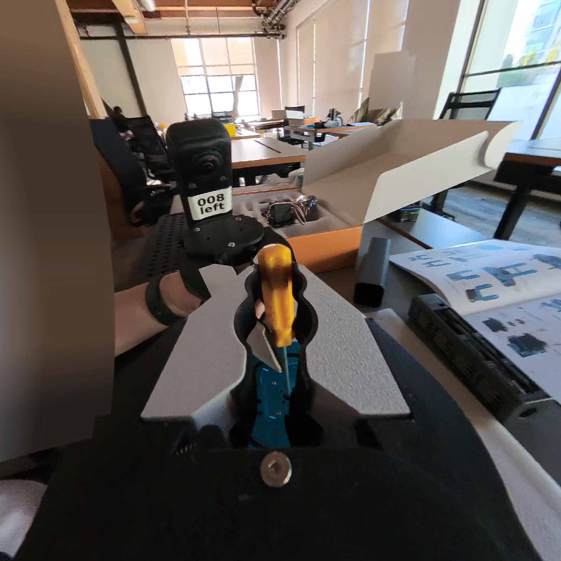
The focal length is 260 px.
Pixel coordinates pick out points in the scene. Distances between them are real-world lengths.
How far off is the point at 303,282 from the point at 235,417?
2.54 inches

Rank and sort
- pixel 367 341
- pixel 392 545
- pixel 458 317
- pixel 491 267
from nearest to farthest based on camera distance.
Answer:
pixel 392 545 → pixel 367 341 → pixel 458 317 → pixel 491 267

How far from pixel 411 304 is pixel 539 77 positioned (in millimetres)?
4149

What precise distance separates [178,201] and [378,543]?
1084 mm

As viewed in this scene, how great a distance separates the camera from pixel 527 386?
0.244 metres

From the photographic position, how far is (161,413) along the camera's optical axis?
0.207 feet

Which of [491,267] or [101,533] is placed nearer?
[101,533]

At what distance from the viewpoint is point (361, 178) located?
66.4cm

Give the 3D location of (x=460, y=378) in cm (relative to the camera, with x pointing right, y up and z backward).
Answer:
(20.7, -11.3, -29.1)

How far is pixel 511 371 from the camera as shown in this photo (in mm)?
257

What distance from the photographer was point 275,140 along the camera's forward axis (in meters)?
2.130

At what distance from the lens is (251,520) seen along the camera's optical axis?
0.138 ft

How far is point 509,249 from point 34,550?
2.257 feet

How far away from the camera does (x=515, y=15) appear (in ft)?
9.531

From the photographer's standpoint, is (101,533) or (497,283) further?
(497,283)

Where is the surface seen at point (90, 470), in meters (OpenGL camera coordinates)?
(-0.040, -0.039, -0.052)

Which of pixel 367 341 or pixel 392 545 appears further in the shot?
pixel 367 341

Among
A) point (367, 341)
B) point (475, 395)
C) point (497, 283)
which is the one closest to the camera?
point (367, 341)

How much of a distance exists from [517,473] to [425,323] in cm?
17.2

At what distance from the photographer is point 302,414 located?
18.5 centimetres

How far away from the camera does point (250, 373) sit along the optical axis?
0.247ft

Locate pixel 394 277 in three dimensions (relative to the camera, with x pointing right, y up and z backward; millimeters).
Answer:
(213, 5, -481)

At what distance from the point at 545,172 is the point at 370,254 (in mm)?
1236
